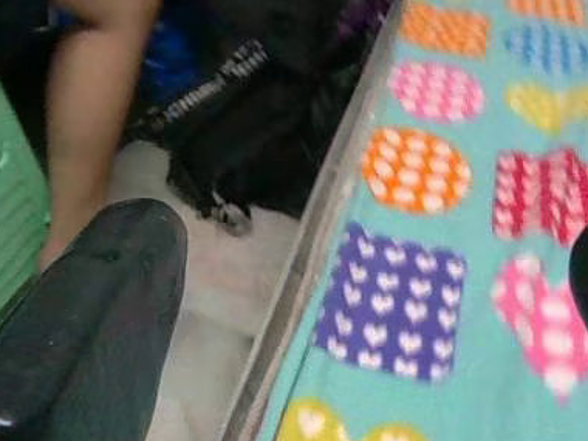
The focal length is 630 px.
Find the distance between the spot at 184,189 and the camera. 1.190 m
Is the spot at 539,47 nearer the camera than the spot at 471,350, or is it the reverse? the spot at 471,350
Checking: how far is the spot at 116,175 from my camera right now? 1.246 m
As seen in the photo, which lies farther from the camera: the spot at 256,59 or the spot at 30,153? the spot at 256,59
